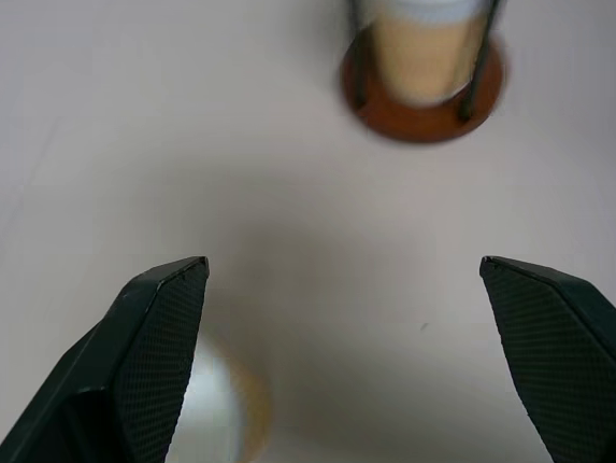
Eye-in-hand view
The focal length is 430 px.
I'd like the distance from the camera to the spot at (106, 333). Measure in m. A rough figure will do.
That's 0.06 metres.

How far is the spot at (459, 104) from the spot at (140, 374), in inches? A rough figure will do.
Approximately 10 inches.

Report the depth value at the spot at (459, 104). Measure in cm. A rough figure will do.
27 centimetres or so.

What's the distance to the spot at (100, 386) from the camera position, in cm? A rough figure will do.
Looks like 6 centimetres.

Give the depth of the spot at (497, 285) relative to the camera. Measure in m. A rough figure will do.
Its depth is about 0.10 metres.

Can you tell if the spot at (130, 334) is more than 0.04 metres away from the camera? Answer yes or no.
Yes.

